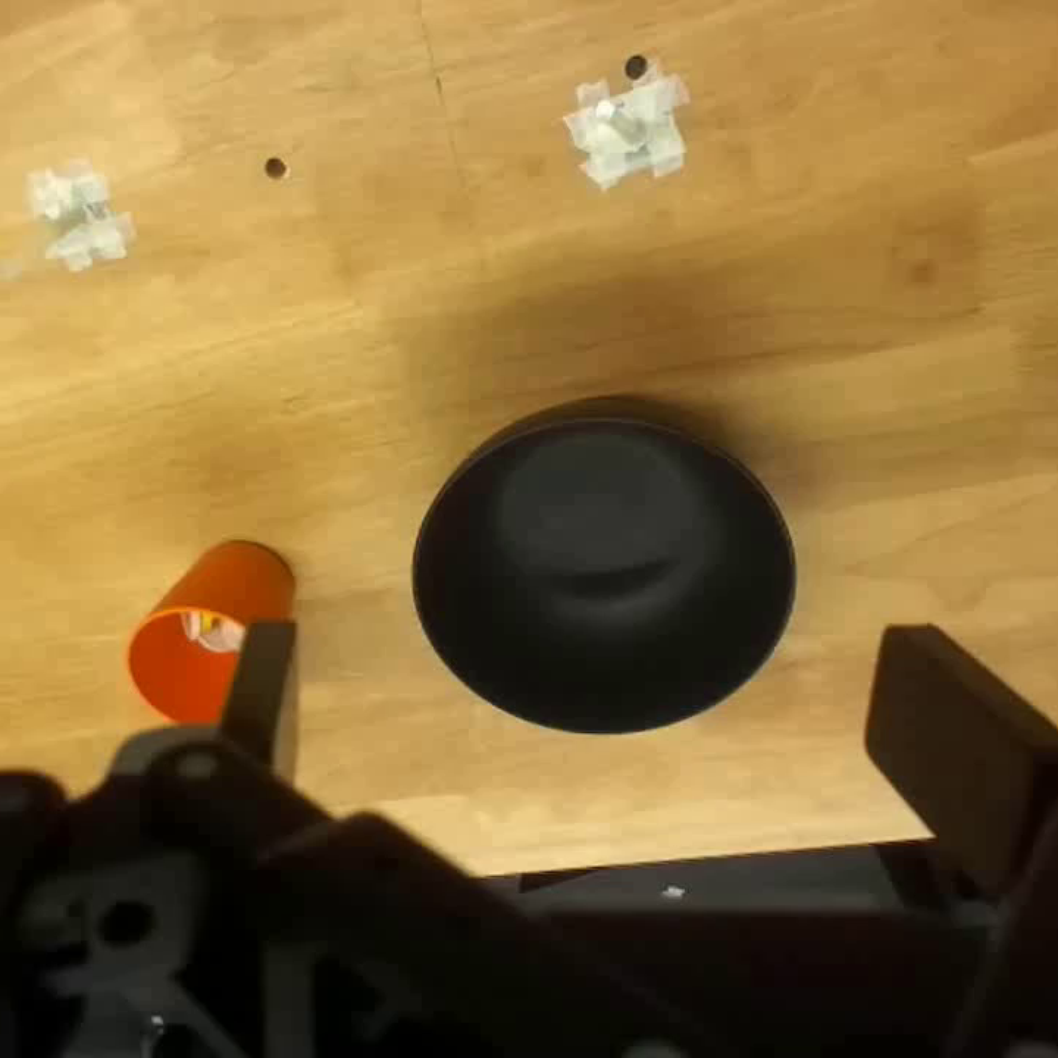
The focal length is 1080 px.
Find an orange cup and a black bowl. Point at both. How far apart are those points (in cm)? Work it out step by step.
Orange cup: pixel (234, 589), depth ≈ 53.3 cm
Black bowl: pixel (606, 545), depth ≈ 54.7 cm
Gap in the image plane ≈ 18.8 cm
Depth gap = 54.7 − 53.3 = 1.4 cm
Distance = √(gap in the image plane² + depth gap²) = √(18.8² + 1.4²) = 18.9 cm
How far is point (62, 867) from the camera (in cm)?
10.6
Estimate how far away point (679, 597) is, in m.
0.545
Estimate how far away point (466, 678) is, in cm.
52.9
